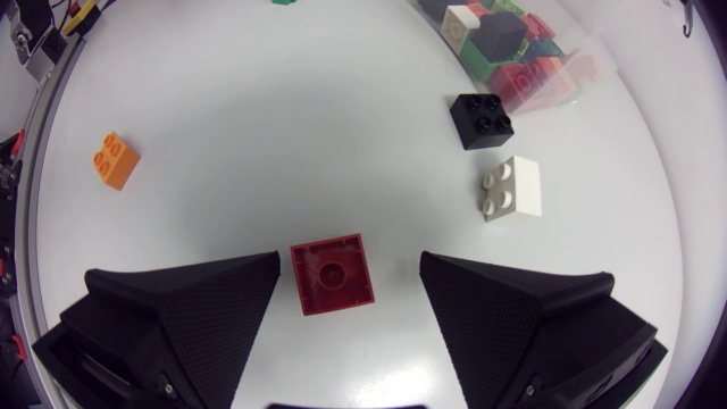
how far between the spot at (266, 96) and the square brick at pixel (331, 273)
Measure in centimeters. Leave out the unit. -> 12.2
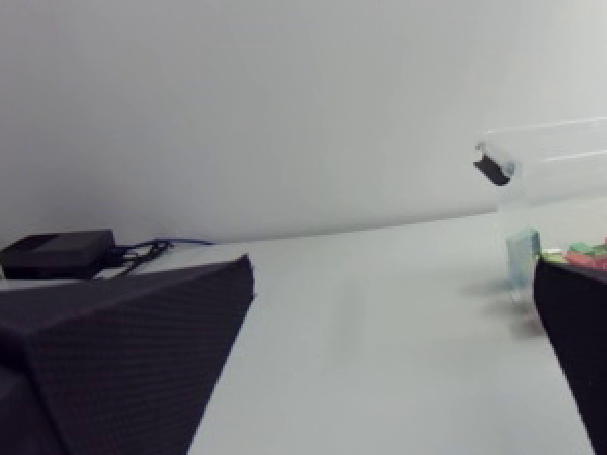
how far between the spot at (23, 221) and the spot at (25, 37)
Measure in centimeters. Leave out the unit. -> 40.5
